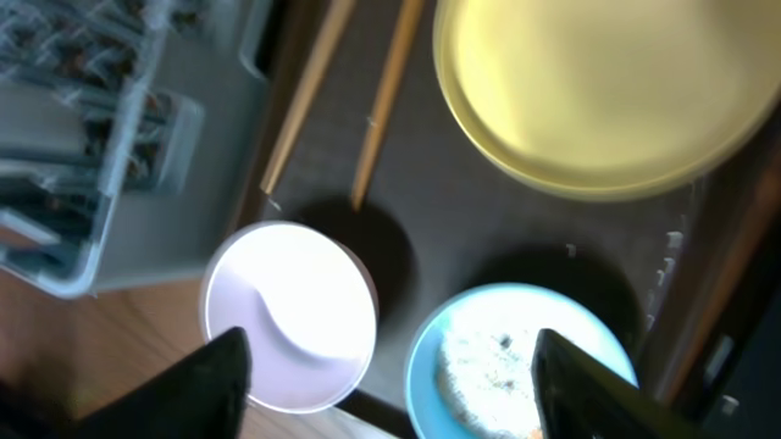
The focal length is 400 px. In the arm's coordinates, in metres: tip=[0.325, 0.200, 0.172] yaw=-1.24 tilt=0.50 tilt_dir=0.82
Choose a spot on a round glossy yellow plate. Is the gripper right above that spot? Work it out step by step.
Round glossy yellow plate: pixel (611, 93)
Where the gripper would land: (453, 273)
Error right in the image ≈ 0.095 m
Error up in the image ≈ 0.112 m
Image right, in the arm's axes = (cos(yaw), sin(yaw)) = (cos(-1.24), sin(-1.24)) = (0.325, -0.946)
Image up, in the arm's axes = (-sin(yaw), cos(yaw)) = (0.946, 0.325)
Move = error right × image right + error up × image up = 0.095 × (0.325, -0.946) + 0.112 × (0.946, 0.325) = (0.137, -0.053) m
New position = tip + move = (0.325, 0.200) + (0.137, -0.053) = (0.462, 0.147) m
Length of the move = √(0.137² + (-0.053)²) = 0.147 m
Lined up (within 0.02 m)? 0.147 ≥ 0.02, so no
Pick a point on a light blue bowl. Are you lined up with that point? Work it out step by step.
Light blue bowl: pixel (541, 306)
Where the gripper would land: (453, 273)
Error right in the image ≈ 0.052 m
Error up in the image ≈ -0.015 m
Image right, in the arm's axes = (cos(yaw), sin(yaw)) = (cos(-1.24), sin(-1.24)) = (0.325, -0.946)
Image up, in the arm's axes = (-sin(yaw), cos(yaw)) = (0.946, 0.325)
Move = error right × image right + error up × image up = 0.052 × (0.325, -0.946) + (-0.015) × (0.946, 0.325) = (0.003, -0.054) m
New position = tip + move = (0.325, 0.200) + (0.003, -0.054) = (0.328, 0.146) m
Length of the move = √(0.003² + (-0.054)²) = 0.054 m
Lined up (within 0.02 m)? 0.054 ≥ 0.02, so no
